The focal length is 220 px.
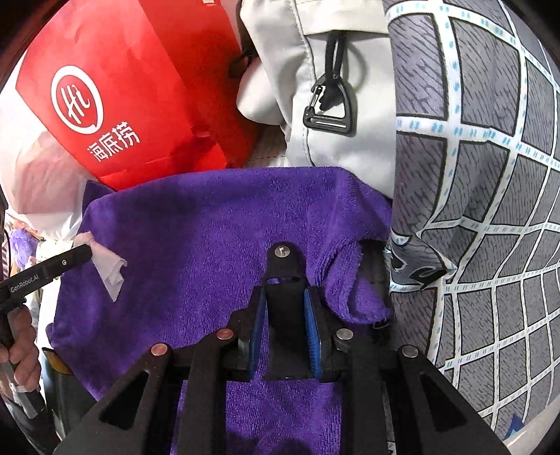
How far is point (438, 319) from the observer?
71 mm

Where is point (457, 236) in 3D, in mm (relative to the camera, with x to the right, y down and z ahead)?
(80, -1, 76)

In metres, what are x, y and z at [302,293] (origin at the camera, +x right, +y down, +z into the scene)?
(0.010, 0.031, 0.120)

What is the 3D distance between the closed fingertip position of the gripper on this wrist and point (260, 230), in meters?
0.055

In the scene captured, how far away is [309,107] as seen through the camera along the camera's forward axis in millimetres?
115

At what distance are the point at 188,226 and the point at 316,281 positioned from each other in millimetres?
122

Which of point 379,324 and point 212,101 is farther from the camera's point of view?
point 212,101

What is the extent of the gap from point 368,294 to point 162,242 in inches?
6.86

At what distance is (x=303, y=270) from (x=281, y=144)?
14.1 centimetres

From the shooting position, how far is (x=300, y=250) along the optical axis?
142 millimetres

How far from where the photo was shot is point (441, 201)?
0.204ft

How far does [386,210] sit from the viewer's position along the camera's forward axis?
12.1cm

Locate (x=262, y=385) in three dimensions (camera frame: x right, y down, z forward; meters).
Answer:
(-0.014, 0.092, 0.111)

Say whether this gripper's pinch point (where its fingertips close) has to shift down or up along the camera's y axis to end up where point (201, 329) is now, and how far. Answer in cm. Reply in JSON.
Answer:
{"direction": "down", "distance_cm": 2.8}

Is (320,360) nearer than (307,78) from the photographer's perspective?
Yes

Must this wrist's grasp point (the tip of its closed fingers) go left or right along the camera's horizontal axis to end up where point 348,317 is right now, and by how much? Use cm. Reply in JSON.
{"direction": "right", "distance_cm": 2.8}

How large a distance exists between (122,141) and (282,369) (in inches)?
8.85

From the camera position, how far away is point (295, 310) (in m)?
0.116

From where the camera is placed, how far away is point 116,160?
0.545ft

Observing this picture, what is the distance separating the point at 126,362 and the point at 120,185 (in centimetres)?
20.4

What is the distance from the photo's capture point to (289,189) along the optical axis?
0.146 metres

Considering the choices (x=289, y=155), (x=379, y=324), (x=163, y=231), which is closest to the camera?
(x=379, y=324)

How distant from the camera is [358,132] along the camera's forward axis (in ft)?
0.362

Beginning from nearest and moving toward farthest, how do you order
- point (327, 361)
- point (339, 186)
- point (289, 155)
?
point (327, 361)
point (339, 186)
point (289, 155)

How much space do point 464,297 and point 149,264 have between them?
0.800 ft

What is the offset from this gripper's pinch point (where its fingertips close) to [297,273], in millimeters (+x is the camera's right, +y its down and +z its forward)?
(7, -15, 1)

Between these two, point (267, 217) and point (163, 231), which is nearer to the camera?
point (267, 217)
